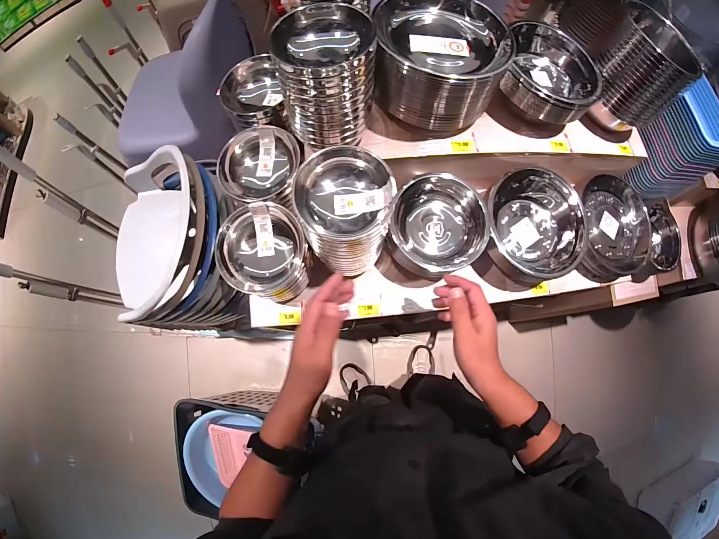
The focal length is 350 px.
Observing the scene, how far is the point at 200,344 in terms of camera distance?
131.0 cm

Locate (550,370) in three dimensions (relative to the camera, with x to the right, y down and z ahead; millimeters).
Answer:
(824, 440, 1307)

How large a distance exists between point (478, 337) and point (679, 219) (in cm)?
76.3

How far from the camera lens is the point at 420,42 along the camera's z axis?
0.385m

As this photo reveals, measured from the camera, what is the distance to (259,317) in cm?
59.7

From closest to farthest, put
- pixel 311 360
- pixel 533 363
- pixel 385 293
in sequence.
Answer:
pixel 311 360
pixel 385 293
pixel 533 363

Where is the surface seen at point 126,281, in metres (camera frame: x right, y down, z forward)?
(-0.555, 0.029, 0.701)

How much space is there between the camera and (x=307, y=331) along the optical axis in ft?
1.219

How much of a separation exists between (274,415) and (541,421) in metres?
0.313

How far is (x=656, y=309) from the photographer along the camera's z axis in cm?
127.3

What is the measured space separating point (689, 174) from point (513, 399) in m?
0.617

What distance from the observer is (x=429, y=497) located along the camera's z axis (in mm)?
272

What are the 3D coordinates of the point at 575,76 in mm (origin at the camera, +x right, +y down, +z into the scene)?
(357, -322, 435)

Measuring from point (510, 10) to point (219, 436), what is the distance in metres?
1.482

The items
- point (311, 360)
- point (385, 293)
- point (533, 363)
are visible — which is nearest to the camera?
point (311, 360)

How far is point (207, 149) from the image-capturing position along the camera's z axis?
634mm

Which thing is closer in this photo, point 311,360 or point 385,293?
point 311,360

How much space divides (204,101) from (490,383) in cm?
66.8

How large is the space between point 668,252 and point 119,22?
1.719 m

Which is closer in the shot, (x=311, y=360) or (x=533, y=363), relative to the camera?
(x=311, y=360)

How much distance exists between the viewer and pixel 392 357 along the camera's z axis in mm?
1330

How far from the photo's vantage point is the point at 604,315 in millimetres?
1312
